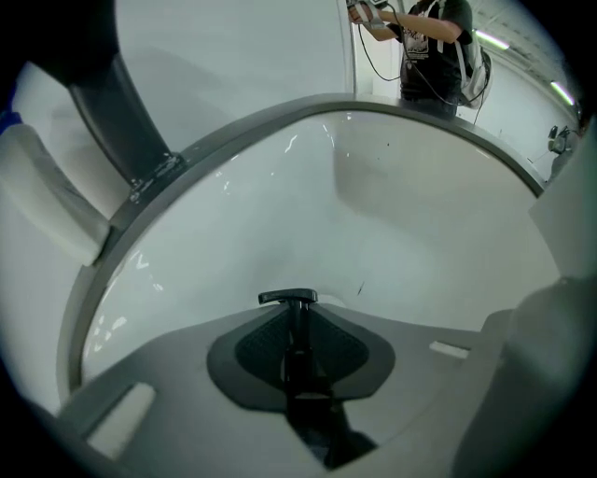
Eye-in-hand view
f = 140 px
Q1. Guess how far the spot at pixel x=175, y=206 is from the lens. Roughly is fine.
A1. About 7cm.

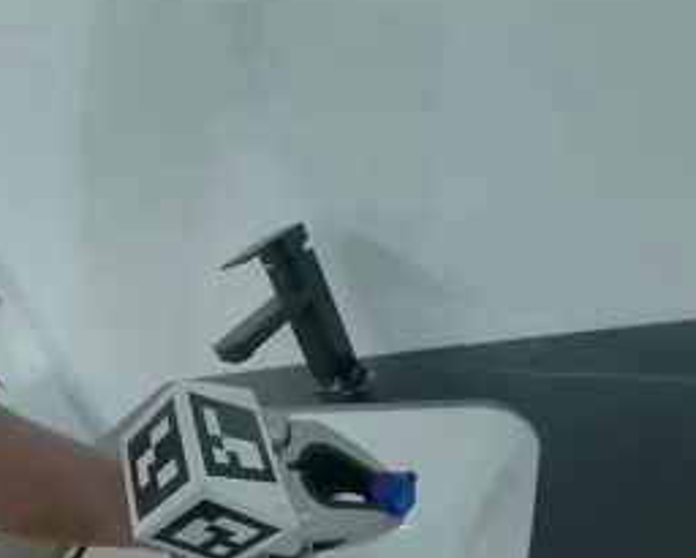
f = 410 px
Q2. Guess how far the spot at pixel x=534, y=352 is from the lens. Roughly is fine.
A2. About 38cm.

